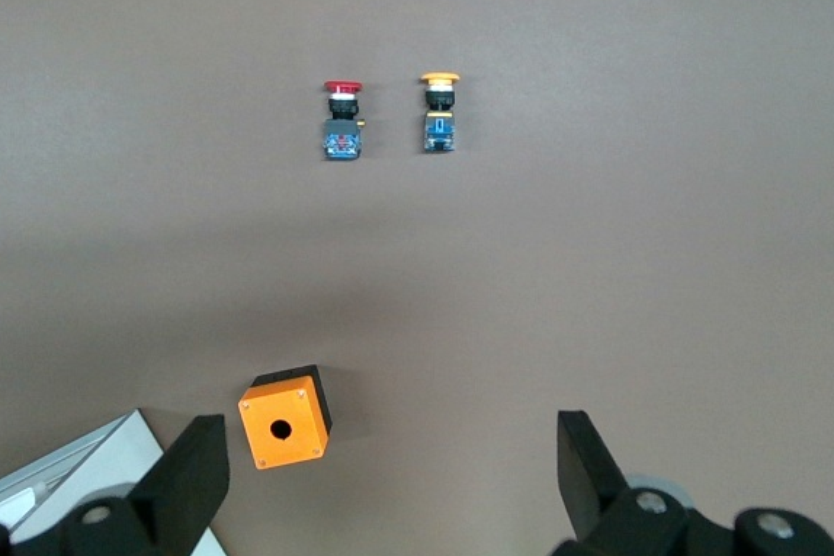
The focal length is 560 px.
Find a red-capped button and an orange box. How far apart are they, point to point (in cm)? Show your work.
Red-capped button: pixel (336, 86), depth ≈ 56.3 cm
Orange box: pixel (285, 411), depth ≈ 57.7 cm
Offset in the image plane ≈ 33.6 cm
Depth offset = 57.7 - 56.3 = 1.4 cm
Straight-line distance = √(offset in the image plane² + depth offset²) = √(33.6² + 1.4²) = 33.6 cm
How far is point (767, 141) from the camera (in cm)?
60.1
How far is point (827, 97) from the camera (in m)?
0.594
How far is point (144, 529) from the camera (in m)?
0.104
